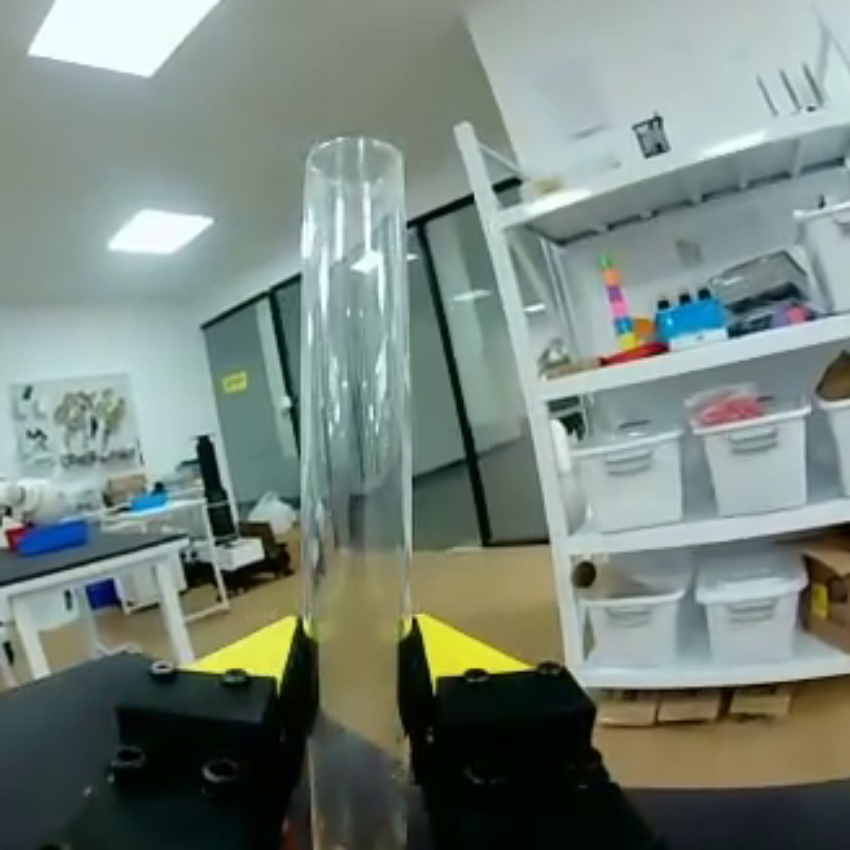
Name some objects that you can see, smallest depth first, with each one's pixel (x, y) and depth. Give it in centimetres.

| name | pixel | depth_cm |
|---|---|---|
| white plastic storage bin | [760, 465] | 101.7 |
| white plastic storage bin | [750, 597] | 103.9 |
| white plastic storage bin | [633, 478] | 122.6 |
| white plastic storage bin | [631, 625] | 127.1 |

